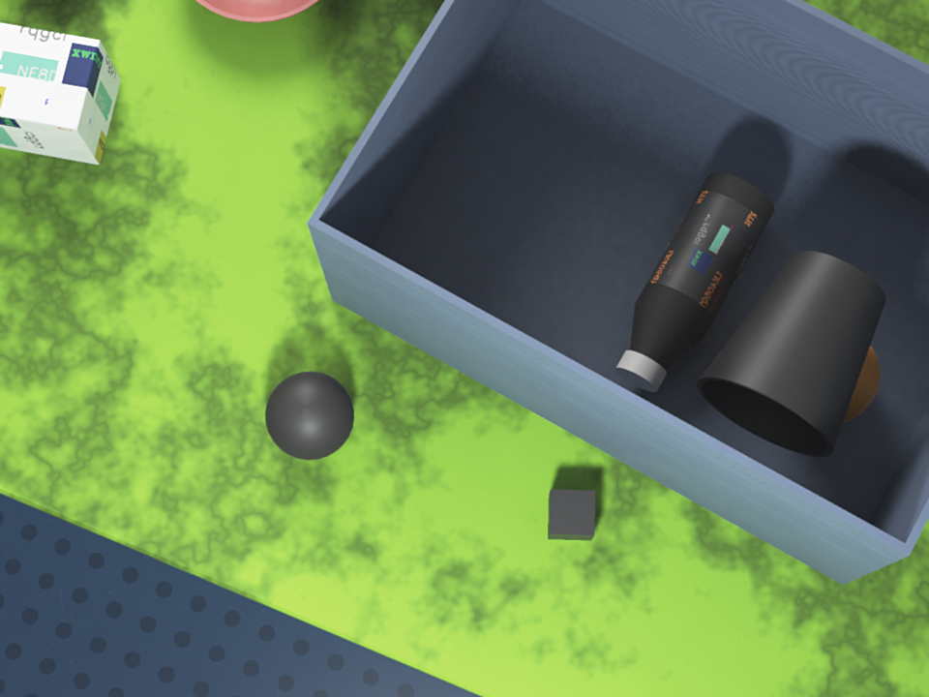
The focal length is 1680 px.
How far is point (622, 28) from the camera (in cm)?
113.2
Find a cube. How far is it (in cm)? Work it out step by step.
Position in the image: (571, 515)
Edge pixels: (570, 540), (572, 490)
Size in pixels = sqrt((572 - 570)**2 + (540 - 490)**2) = 50 px
Physical size ~ 3.1 cm
Distance = focal length * physical size / size in pixels = 1680 * 3.1 / 50 = 104.2 cm
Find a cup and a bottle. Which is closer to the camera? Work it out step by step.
Cup: at (798, 354), depth ~ 96.1 cm
Bottle: at (694, 276), depth ~ 106.4 cm
Compare the depths: 96.1 < 106.4
Closer to the camera: cup
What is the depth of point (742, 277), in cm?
111.5
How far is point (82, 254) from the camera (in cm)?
112.6
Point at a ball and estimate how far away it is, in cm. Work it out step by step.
Position in the image: (310, 415)
Edge pixels: (265, 415), (353, 415)
Size in pixels = 353 - 265 = 88 px
Physical size ~ 5.5 cm
Distance = focal length * physical size / size in pixels = 1680 * 5.5 / 88 = 105.0 cm
